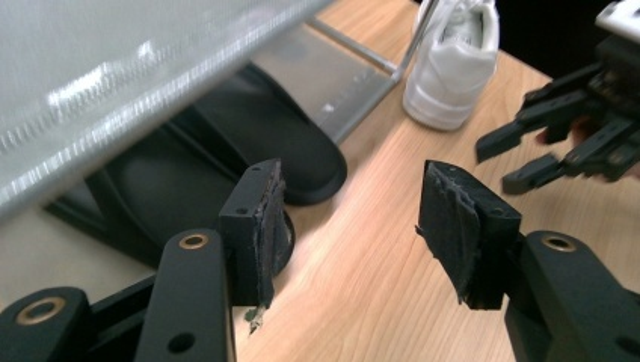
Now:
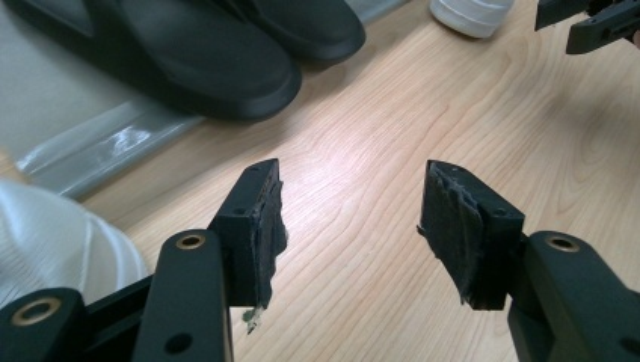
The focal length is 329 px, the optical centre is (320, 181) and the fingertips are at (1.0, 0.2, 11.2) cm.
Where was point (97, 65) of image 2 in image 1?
[112, 246]
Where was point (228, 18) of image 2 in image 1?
[221, 180]
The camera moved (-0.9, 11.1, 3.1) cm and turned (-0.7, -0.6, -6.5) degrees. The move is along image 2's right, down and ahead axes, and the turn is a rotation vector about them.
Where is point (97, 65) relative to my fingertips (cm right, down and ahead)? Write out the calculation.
Match in image 1: (112, 246)
Lens distortion: small
Without the rotation = (112, 246) rotated by (0.7, 0.6, 6.5) degrees = (111, 218)
Parallax in y = 218 − 65 = 153 px
Pixels from centre = 218 − 181 = 37 px
Depth = (focal length × move down − pixels from centre × move ahead) ÷ parallax = (329 × 11.1 − 37 × 3.1) ÷ 153 = (3651.9 − 114.7) ÷ 153 = 3537.2 ÷ 153 = 23.1 cm
Right of the camera ≈ -15.8 cm
Down from the camera ≈ -8.2 cm
From the fingertips = (right, down, depth) − fingertips = (-15.8, -8.2, 23.1) − (1.0, 0.2, 11.2) = (-16.8, -8.4, 11.9) cm
Would the fingertips close on that exact spot? no
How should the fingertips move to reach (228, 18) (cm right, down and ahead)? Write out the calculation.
Match in image 1: (221, 180)
Lens distortion: small
Without the rotation = (221, 180) rotated by (0.7, 0.6, 6.5) degrees = (226, 165)
Parallax in y = 165 − 18 = 147 px
Pixels from centre = 165 − 181 = -16 px
Depth = (focal length × move down − pixels from centre × move ahead) ÷ parallax = (329 × 11.1 − (-16) × 3.1) ÷ 147 = (3651.9 − (-49.6)) ÷ 147 = 3701.5 ÷ 147 = 25.2 cm
Right of the camera = (x − centre x) × depth ÷ focal length = (228 − 320) × 25.2 ÷ 329 = -7.0 cm
Down from the camera = (y − centre y) × depth ÷ focal length = (18 − 181) × 25.2 ÷ 329 = -12.5 cm
From the fingertips = (right, down, depth) − fingertips = (-7.0, -12.5, 25.2) − (1.0, 0.2, 11.2) = (-8.0, -12.7, 14.0) cm
Would the fingertips close on that exact spot? no
